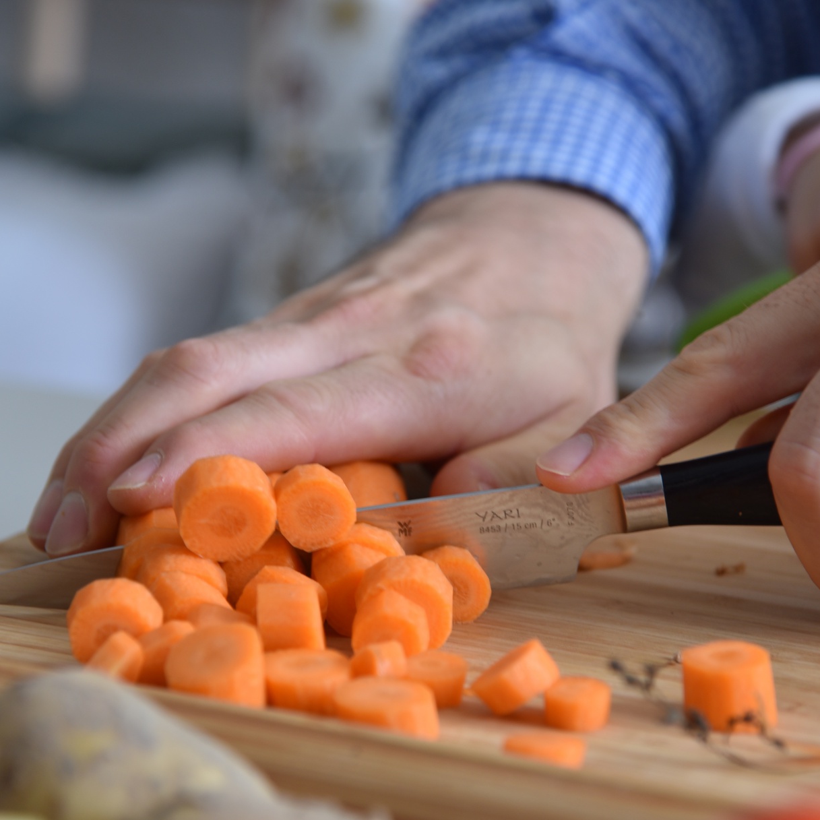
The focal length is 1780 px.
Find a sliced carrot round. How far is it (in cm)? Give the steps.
Location: (389, 706)
Edges: (333, 694), (438, 718)
Apparent span = sqrt((438 - 333)^2 + (718 - 694)^2) = 108 px
Real span ≈ 2.5 cm
Distance = focal length * real span / apparent span = 1780 * 2.5 / 108 = 41.2 cm
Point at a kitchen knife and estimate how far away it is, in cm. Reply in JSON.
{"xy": [507, 524], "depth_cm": 50.5}
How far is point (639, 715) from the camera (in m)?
0.438
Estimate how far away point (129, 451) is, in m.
0.511
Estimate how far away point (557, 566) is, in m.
0.515
